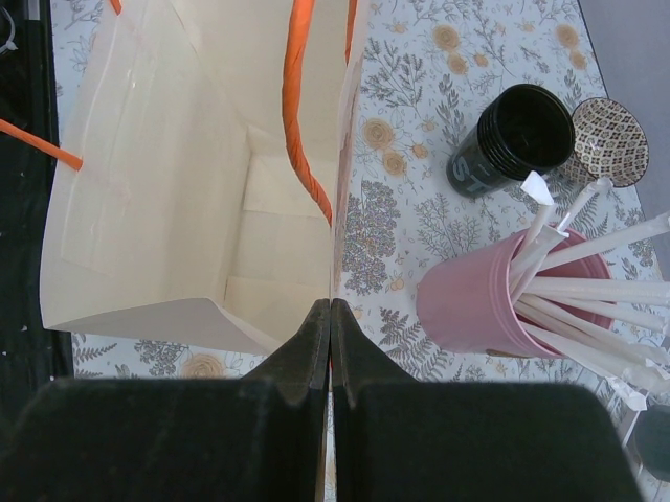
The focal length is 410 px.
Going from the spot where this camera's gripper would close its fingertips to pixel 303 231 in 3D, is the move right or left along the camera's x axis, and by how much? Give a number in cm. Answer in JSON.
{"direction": "left", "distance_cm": 3.3}

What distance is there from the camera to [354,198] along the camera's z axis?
18.22 inches

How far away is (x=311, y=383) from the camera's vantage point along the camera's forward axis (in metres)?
0.076

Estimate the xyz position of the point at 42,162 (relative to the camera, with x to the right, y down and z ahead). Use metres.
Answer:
(-0.285, -0.090, 0.395)

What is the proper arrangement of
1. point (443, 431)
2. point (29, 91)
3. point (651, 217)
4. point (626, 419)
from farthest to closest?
point (651, 217), point (626, 419), point (29, 91), point (443, 431)

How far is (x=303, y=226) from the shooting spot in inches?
17.36

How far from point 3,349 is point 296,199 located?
301 mm

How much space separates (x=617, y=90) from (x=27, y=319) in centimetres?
78.7

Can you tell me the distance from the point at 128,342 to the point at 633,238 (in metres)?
0.433

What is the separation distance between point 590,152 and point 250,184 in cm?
44.7

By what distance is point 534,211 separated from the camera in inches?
20.35

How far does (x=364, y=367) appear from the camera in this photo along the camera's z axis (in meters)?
0.086

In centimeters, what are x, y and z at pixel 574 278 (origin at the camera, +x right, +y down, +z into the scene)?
(20.4, 2.0, 34.8)

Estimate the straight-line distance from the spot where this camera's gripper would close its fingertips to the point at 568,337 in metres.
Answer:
0.257

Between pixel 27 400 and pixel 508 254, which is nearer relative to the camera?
pixel 508 254

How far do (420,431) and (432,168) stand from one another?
0.490 meters

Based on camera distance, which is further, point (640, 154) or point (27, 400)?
point (640, 154)

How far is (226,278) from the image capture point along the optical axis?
40.7 centimetres

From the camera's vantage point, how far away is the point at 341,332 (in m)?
0.109

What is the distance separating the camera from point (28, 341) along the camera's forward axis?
1.188ft

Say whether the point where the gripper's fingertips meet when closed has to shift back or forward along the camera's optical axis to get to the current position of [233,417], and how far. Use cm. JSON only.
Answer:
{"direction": "back", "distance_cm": 11.7}

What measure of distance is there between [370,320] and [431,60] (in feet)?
1.133

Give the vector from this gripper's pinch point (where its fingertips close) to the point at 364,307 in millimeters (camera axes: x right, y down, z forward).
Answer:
(33, 37, 290)

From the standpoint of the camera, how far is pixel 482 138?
0.397 m

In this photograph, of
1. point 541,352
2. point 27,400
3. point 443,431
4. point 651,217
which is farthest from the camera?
point 651,217

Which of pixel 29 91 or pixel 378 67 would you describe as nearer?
pixel 29 91

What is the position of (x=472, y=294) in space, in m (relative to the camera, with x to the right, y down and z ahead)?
(0.117, 0.033, 0.349)
